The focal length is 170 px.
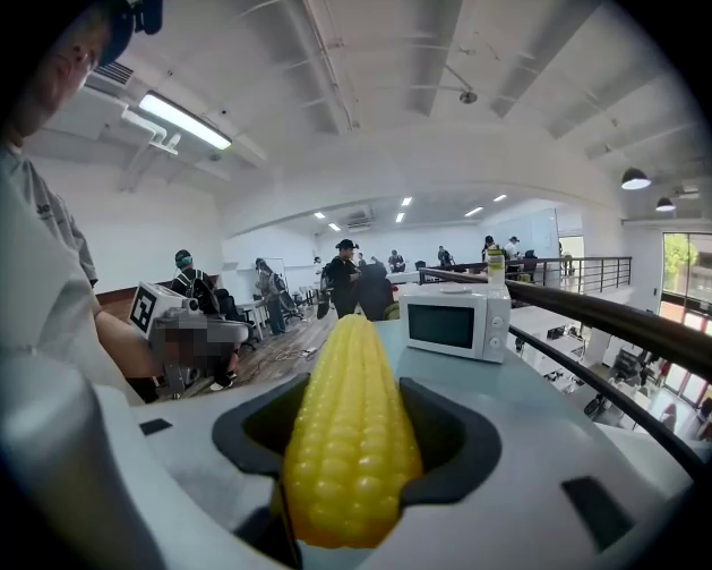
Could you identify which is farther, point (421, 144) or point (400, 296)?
point (421, 144)

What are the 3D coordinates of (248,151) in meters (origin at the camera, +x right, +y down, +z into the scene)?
(-1.618, -2.025, 1.975)

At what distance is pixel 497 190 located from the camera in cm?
205.1

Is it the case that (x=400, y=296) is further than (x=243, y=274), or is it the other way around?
(x=243, y=274)

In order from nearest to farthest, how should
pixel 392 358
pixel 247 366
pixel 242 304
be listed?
pixel 392 358 → pixel 247 366 → pixel 242 304

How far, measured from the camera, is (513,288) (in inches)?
23.50

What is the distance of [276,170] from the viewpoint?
8.054 ft

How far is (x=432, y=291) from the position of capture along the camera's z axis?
0.684m

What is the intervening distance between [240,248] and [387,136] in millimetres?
3479

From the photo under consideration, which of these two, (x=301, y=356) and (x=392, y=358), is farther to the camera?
(x=301, y=356)

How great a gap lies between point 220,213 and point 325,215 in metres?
3.054

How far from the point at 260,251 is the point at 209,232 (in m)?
1.409

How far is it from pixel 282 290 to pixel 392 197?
103.83 inches

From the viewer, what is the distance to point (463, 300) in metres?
0.532

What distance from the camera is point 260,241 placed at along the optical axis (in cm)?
394.1

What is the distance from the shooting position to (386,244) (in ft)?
18.756

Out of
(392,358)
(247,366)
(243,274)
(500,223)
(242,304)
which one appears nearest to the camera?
(392,358)

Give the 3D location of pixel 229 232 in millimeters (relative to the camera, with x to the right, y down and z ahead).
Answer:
(-2400, -1006, 2767)

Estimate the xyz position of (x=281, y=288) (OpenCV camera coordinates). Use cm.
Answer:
(-151.2, 6.2, 330.2)

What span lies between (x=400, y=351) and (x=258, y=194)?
10.629ft

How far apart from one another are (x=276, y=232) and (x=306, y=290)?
6.714ft

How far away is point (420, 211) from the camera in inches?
201.97

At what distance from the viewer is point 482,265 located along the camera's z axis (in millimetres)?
2363
